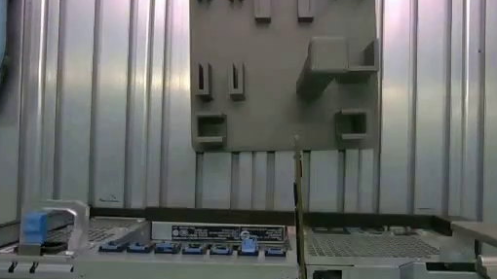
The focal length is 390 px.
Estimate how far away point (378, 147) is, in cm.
43.6
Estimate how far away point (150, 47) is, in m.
0.43
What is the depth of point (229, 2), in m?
0.43
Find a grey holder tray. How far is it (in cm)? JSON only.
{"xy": [286, 55], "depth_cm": 42.6}
